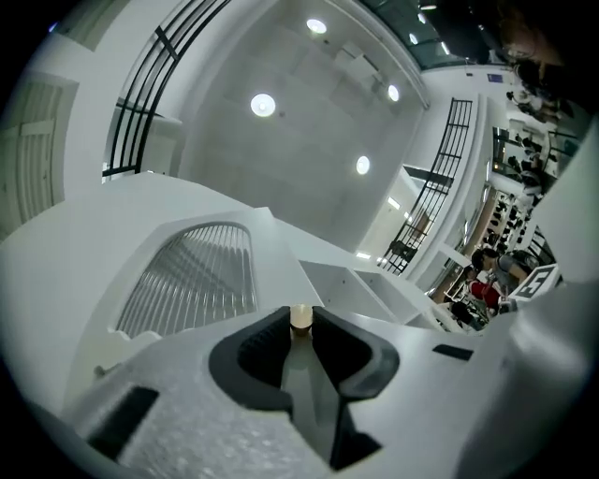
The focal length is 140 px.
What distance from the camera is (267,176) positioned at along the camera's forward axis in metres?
4.10

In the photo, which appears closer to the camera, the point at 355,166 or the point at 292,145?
the point at 292,145

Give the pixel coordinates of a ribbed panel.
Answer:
(192,277)

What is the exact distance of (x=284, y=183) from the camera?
4.34 metres

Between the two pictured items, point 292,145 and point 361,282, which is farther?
point 292,145

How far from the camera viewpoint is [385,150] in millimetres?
4183

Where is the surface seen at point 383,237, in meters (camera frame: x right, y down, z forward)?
(3.730, -0.056, 5.797)

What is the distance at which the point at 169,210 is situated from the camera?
0.79m

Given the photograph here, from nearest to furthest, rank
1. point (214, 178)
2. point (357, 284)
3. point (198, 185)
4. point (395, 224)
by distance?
point (357, 284) < point (198, 185) < point (214, 178) < point (395, 224)

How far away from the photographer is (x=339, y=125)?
367.8 cm

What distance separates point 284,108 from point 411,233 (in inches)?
216.71

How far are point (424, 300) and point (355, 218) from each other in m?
4.32

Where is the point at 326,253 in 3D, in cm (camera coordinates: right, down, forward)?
(27.1, 15.2, 143.9)

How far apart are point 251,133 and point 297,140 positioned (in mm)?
1347

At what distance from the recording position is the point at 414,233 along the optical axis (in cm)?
395.3

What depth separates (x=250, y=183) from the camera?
160.98 inches

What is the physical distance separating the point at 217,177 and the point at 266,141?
1.77 meters

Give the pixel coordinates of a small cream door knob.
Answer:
(301,317)

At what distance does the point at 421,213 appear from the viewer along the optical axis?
12.740 ft
